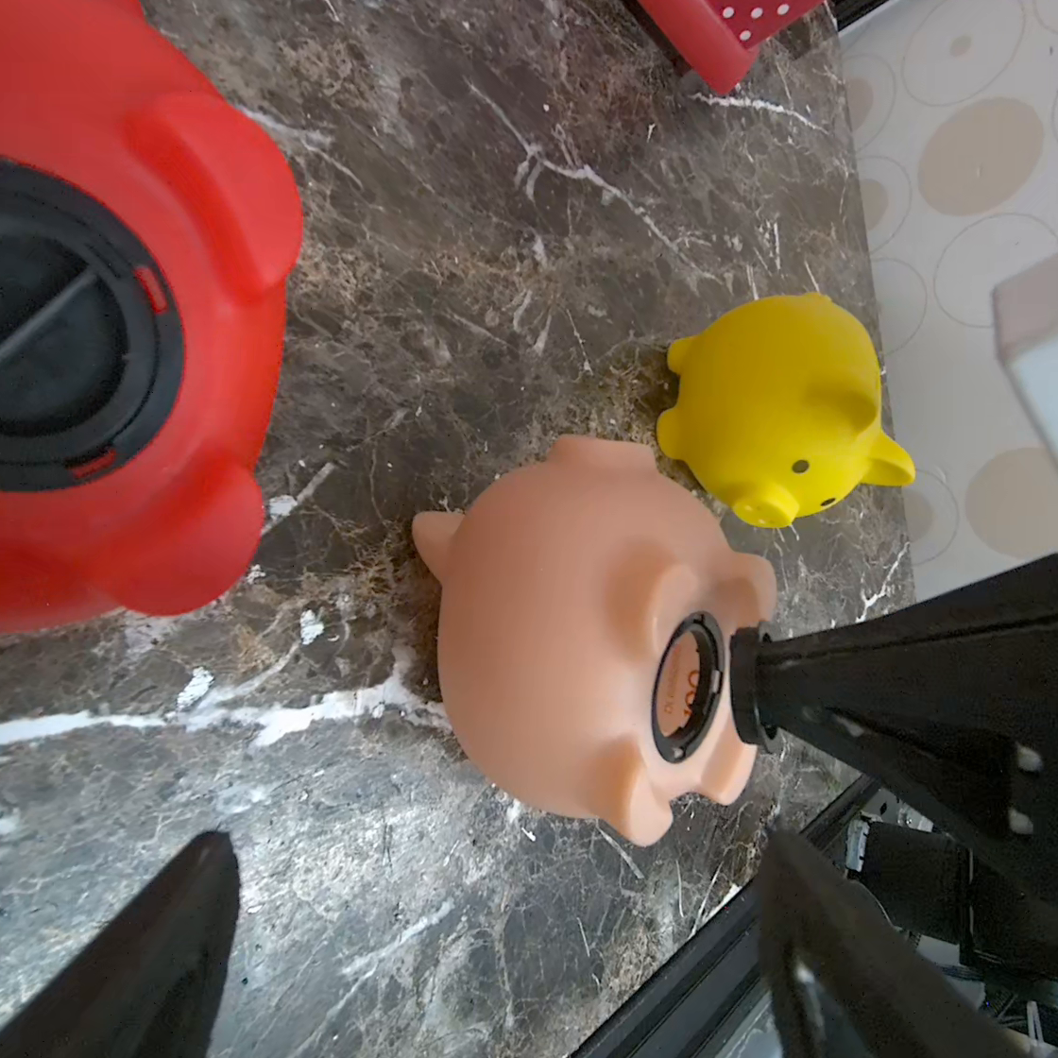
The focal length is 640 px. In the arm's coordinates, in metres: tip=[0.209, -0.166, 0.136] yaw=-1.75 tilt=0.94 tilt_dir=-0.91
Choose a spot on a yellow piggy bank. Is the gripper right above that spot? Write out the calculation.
Yellow piggy bank: at (771, 427)
Spot straight below the gripper: (205, 751)
Error right in the picture ≈ 0.234 m
Error up in the picture ≈ 0.124 m
Picture right, in the arm's axes = (cos(yaw), sin(yaw)) = (cos(-1.75), sin(-1.75)) = (-0.178, -0.984)
Picture up, in the arm's axes = (-sin(yaw), cos(yaw)) = (0.984, -0.178)
Move = error right × picture right + error up × picture up = 0.234 × (-0.178, -0.984) + 0.124 × (0.984, -0.178) = (0.080, -0.252) m
Goal = tip + move = (0.209, -0.166) + (0.080, -0.252) = (0.289, -0.418) m
Length of the move = √(0.080² + (-0.252)²) = 0.264 m
Lined up (within 0.02 m)? 0.264 ≥ 0.02, so no
